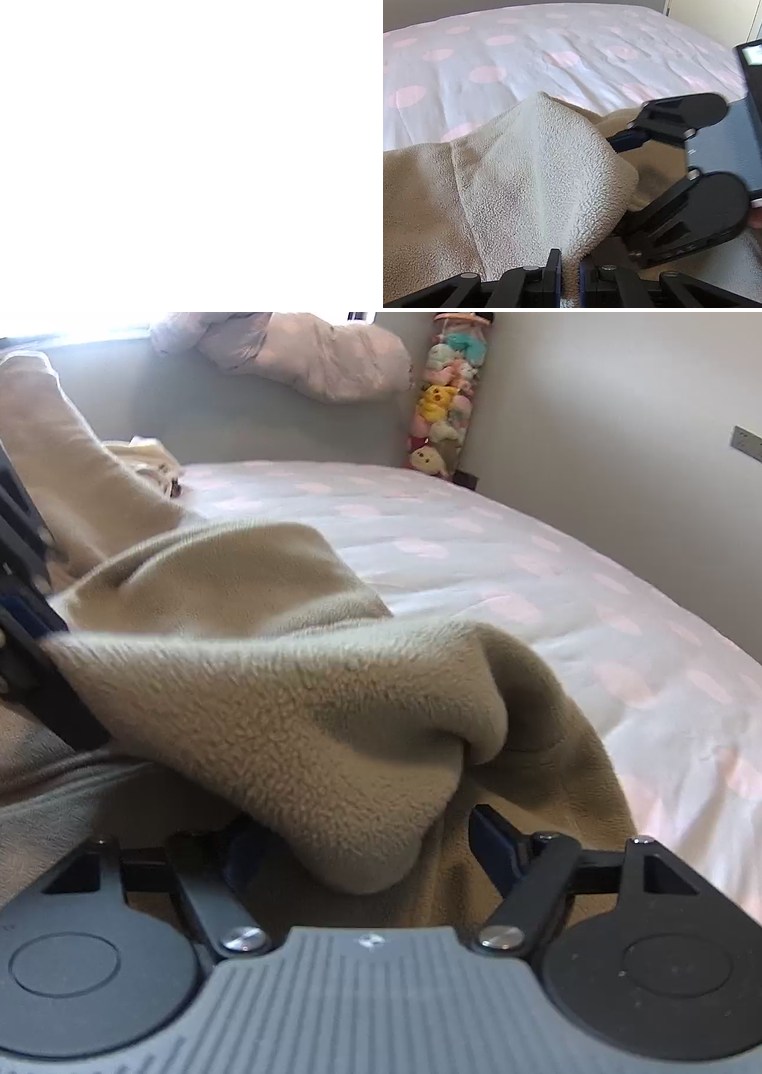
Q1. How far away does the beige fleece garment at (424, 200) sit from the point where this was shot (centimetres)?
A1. about 21.6 cm

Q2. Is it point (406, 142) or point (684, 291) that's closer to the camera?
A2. point (684, 291)

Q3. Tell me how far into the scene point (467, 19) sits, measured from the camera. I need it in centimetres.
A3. about 74.8 cm

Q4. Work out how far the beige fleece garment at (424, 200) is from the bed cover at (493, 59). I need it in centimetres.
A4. about 36.1 cm

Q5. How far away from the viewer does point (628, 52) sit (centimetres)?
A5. about 57.7 cm

